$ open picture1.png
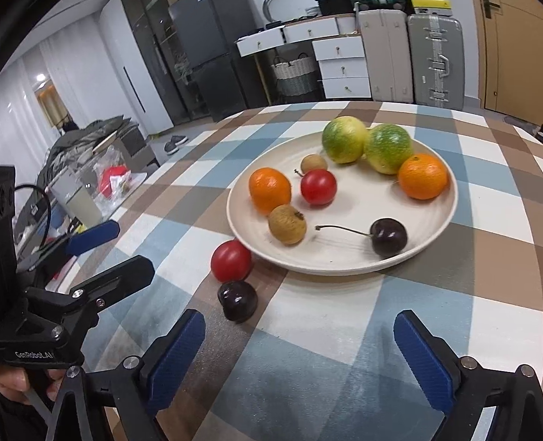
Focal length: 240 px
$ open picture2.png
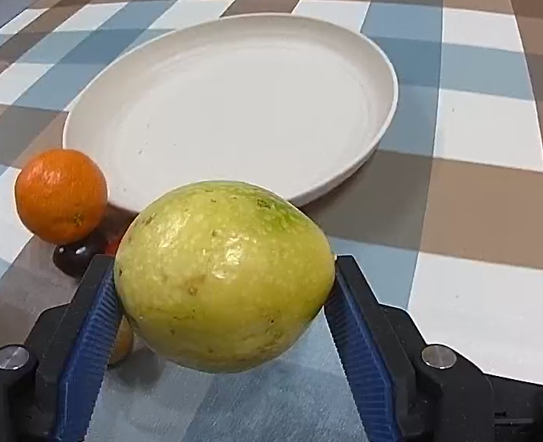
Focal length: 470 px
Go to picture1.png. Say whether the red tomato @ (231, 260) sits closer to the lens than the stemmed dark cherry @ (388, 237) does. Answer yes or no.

no

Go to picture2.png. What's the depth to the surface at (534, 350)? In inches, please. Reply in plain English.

From the lens, the surface at (534, 350) is about 7.5 in away.

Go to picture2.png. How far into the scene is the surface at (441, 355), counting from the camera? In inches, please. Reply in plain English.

Measured from the camera, the surface at (441, 355) is 3.3 in away.

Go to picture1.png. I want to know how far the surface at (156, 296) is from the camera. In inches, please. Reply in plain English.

Along the camera's viewing axis, the surface at (156, 296) is 8.8 in out.

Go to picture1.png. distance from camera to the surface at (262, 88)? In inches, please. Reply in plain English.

The estimated depth of the surface at (262, 88) from the camera is 89.4 in.

